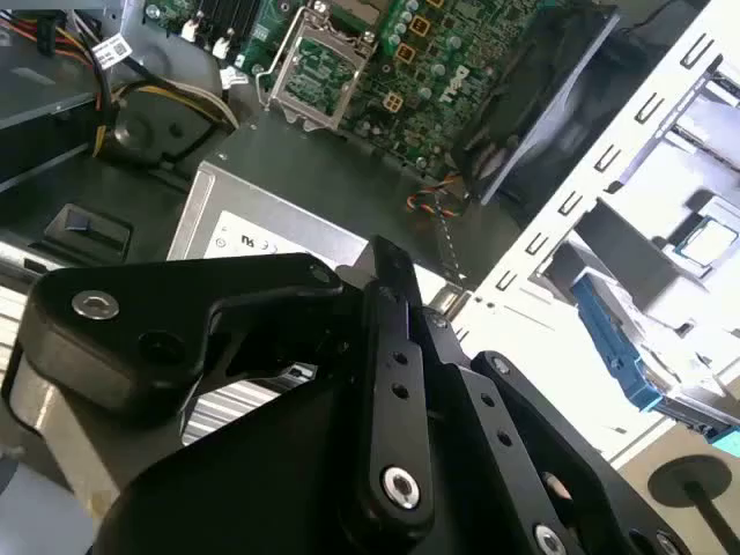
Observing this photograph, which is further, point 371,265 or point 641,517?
point 371,265

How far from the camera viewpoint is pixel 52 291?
0.226 ft

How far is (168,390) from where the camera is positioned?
0.07 m

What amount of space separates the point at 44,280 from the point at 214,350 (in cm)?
3.1

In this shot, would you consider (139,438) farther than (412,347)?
No

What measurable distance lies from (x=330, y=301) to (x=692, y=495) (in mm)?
2372

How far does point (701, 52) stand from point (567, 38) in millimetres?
57

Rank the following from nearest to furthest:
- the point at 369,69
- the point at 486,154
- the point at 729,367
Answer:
the point at 486,154
the point at 369,69
the point at 729,367

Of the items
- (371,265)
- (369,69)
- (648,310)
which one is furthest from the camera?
(369,69)

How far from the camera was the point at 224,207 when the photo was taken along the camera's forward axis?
212 millimetres

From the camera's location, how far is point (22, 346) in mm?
68

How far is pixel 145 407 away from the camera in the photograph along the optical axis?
0.07 meters

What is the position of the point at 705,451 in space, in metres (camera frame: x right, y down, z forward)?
(1.318, 0.685, 1.772)

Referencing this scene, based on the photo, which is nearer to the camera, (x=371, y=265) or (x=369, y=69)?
(x=371, y=265)

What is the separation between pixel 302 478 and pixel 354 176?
0.780 feet

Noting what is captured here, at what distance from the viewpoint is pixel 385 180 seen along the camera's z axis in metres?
0.31

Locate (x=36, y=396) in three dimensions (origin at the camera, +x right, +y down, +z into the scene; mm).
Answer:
(-51, 18, 69)

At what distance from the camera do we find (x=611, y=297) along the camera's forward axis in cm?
35.8

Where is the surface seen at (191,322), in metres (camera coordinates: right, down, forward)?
(-0.030, 0.008, 0.077)

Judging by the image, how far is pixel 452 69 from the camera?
1.022ft

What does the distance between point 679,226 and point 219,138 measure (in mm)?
378

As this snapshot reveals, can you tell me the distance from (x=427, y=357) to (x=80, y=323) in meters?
0.07

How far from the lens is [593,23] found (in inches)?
7.16
